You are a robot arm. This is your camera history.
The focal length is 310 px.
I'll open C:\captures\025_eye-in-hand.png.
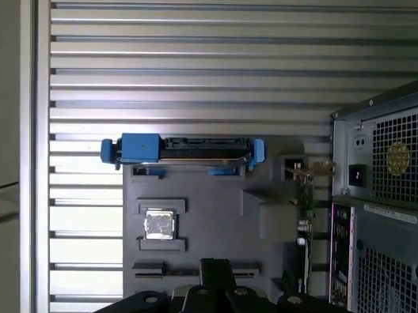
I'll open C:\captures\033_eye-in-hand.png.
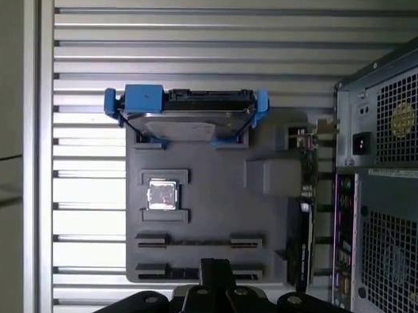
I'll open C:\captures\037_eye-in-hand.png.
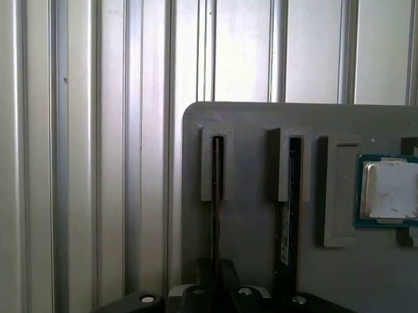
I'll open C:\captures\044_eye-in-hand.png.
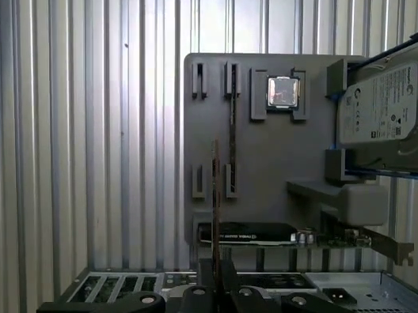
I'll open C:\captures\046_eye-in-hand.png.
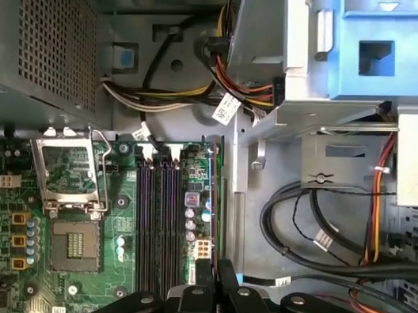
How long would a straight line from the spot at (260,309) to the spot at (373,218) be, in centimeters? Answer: Somewhere around 13.5 centimetres.
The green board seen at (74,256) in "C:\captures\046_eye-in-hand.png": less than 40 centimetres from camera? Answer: yes
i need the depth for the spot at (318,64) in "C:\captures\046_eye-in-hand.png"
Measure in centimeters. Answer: Estimated at 10.8 centimetres.
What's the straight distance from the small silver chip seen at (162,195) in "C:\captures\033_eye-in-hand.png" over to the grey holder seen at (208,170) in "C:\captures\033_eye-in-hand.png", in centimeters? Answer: Estimated: 6.2 centimetres.
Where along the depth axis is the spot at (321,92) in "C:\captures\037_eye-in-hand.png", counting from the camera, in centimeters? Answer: About 17.7 centimetres from the camera.
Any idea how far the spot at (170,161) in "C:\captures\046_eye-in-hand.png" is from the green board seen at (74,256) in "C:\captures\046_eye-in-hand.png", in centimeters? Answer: Approximately 11.3 centimetres.
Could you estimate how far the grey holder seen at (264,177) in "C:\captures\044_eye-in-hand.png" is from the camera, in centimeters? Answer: It's about 35.7 centimetres away.
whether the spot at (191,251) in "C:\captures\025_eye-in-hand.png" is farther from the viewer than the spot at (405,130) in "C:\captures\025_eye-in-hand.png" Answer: yes
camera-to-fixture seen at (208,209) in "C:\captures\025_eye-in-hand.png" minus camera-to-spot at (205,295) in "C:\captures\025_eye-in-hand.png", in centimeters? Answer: Depth difference is 26.1 centimetres.
